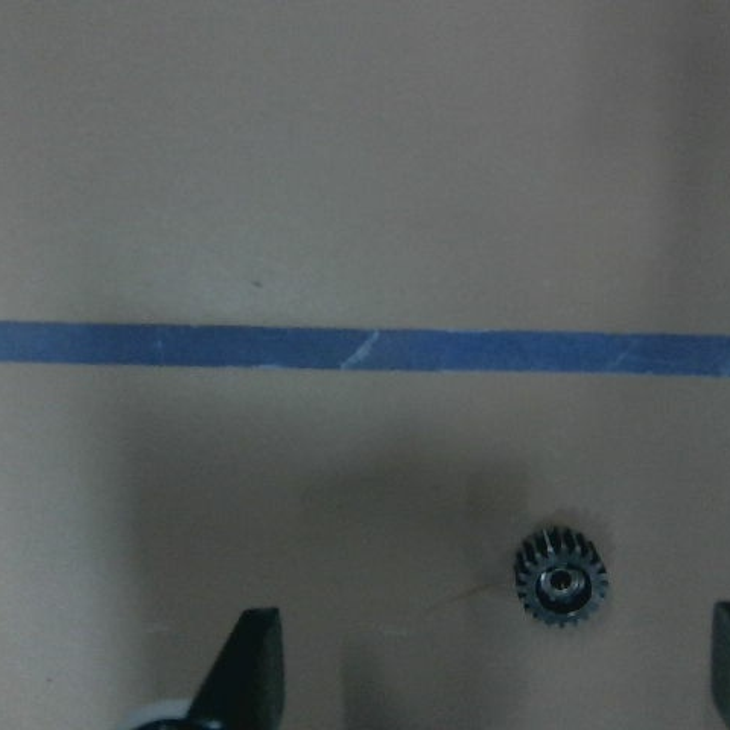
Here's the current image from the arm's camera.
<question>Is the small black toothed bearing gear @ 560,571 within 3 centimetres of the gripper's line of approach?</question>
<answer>yes</answer>
